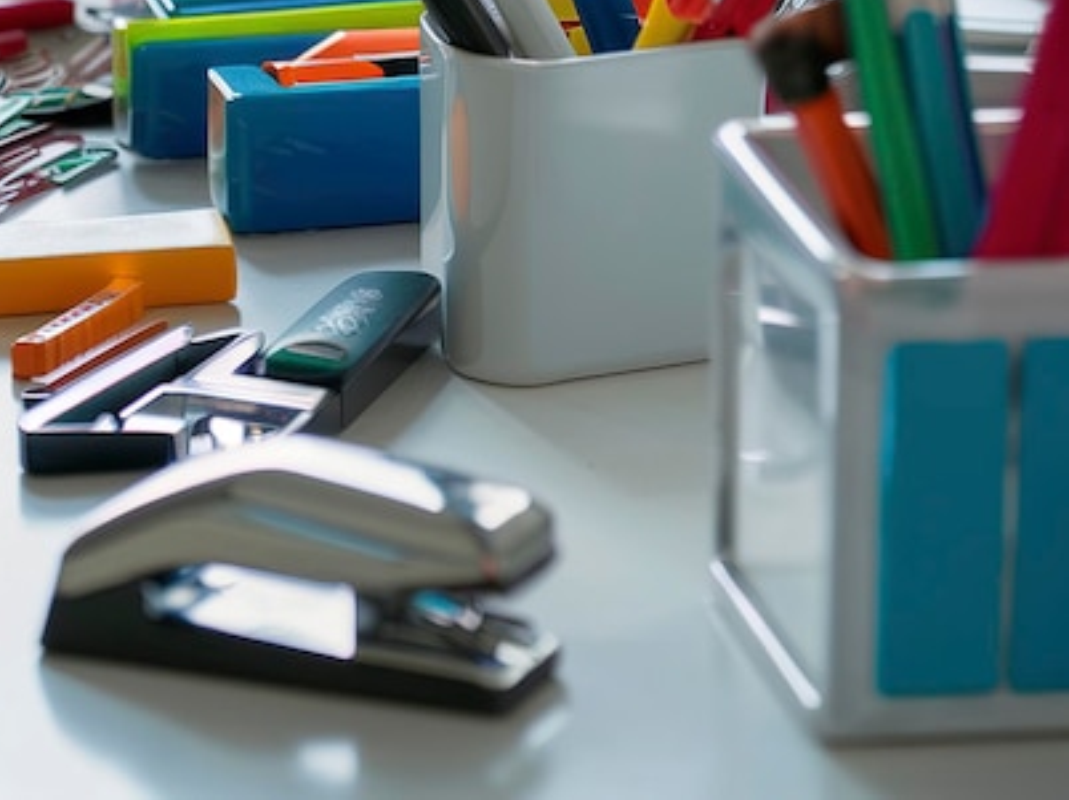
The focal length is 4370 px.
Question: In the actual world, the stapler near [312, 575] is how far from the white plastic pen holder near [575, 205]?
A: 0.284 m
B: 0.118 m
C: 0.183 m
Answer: C

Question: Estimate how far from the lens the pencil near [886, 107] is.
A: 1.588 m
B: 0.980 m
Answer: B

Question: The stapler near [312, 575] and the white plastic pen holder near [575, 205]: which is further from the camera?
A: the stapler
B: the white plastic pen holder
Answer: B

